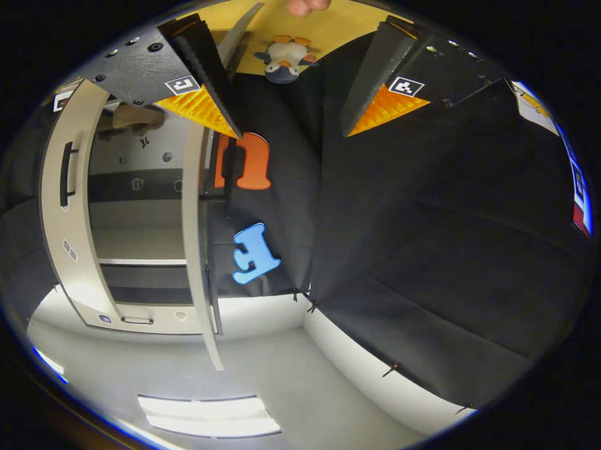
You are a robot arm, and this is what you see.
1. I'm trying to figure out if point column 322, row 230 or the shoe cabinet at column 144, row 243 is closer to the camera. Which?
shoe cabinet at column 144, row 243
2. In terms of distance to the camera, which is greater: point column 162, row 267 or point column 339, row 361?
point column 339, row 361
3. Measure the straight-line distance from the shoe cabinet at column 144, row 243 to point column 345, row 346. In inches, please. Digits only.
62.6
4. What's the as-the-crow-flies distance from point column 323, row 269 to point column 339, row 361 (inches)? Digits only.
45.1
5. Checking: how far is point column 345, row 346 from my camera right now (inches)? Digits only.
51.4
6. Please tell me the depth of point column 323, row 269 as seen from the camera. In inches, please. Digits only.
41.2
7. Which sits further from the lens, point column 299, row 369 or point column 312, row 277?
point column 299, row 369
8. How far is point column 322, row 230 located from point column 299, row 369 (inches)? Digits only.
60.9
